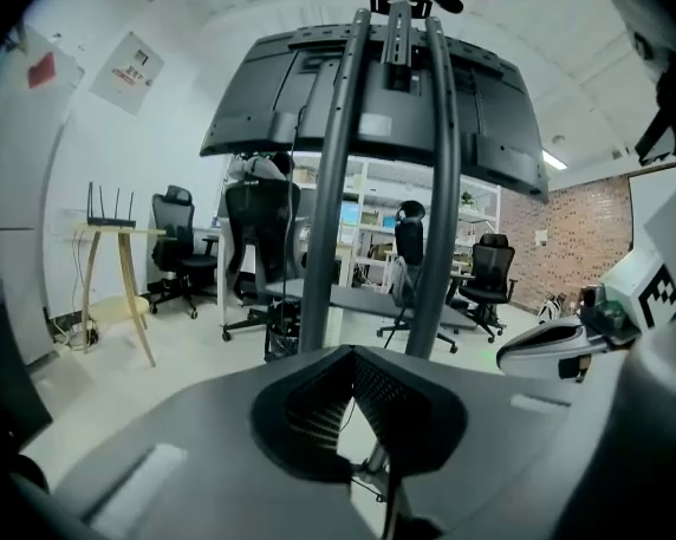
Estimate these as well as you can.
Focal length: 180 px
Prompt: Of the spot at pixel column 413, row 181 and the spot at pixel column 265, row 329, which lies nearer to the camera?
Response: the spot at pixel column 265, row 329

Prompt: What is the depth value of the spot at pixel column 194, row 179?
Response: 161 cm

Prompt: dist the spot at pixel column 466, row 234 to the spot at pixel column 265, row 329?
Response: 266 cm

